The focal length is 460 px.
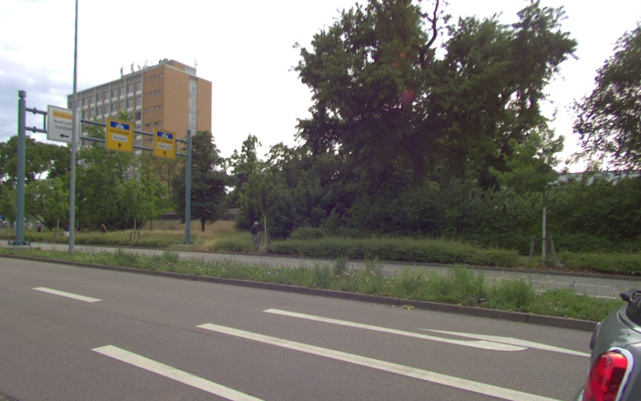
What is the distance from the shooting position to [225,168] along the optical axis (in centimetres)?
4973

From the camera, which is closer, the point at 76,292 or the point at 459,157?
the point at 76,292

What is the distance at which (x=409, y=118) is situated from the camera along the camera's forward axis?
87.5 ft

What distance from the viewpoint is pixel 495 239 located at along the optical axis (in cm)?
2371

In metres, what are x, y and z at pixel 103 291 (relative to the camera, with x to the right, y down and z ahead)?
(-4.77, 1.95, 9.59)

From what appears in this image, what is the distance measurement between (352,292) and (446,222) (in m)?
18.0

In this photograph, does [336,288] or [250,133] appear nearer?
[336,288]

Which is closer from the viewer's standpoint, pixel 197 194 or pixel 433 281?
pixel 433 281

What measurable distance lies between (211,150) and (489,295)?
42.6 m

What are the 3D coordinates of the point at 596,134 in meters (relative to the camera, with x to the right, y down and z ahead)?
(12.65, -2.91, 22.39)

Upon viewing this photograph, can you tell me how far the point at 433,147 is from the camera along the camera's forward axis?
104 feet

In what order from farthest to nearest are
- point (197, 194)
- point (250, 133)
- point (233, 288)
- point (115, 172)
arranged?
point (115, 172)
point (250, 133)
point (197, 194)
point (233, 288)

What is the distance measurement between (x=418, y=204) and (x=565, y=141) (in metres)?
10.2

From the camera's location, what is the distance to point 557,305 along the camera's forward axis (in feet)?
23.0

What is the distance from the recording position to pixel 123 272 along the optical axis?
13.3m

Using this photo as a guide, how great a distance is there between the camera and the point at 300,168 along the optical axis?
44.2 m

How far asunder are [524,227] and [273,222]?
18471 millimetres

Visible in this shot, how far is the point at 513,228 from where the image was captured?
2395 centimetres

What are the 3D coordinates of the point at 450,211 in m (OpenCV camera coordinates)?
(7.09, 0.62, 25.82)

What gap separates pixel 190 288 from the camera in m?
10.1

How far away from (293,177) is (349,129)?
983 cm

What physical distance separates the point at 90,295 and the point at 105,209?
4909 centimetres

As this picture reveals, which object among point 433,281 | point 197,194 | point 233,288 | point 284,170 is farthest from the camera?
point 197,194
